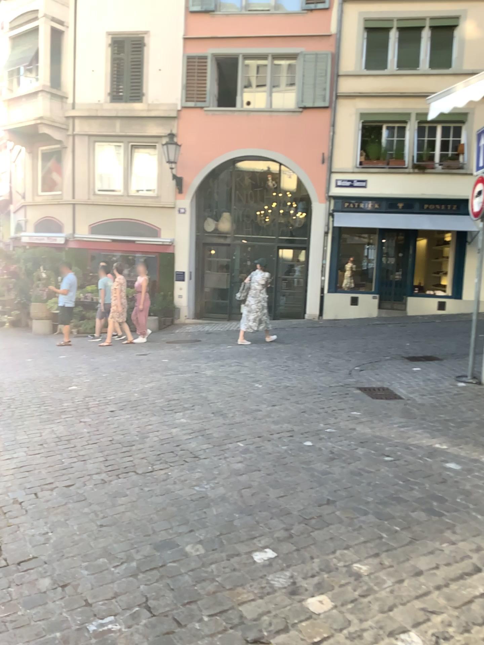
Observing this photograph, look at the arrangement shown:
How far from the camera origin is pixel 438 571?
2.31m

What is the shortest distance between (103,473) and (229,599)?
5.60ft

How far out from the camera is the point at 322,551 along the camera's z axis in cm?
250

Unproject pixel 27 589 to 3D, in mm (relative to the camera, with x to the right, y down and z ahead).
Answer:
(-904, 1163, 2256)

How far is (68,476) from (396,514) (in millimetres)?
2111

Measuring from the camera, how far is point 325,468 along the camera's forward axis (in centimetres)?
364

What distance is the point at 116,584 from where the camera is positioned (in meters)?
2.27

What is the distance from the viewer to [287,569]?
2.35m

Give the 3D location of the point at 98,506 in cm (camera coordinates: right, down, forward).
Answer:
(-83, 111, 308)

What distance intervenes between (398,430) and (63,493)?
2.74m

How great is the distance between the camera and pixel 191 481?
11.3 feet

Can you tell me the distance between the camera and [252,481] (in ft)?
11.2

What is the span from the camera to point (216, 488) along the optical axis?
3.30 metres

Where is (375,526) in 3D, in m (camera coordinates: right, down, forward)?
(0.70, 1.10, 2.77)

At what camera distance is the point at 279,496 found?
10.4ft
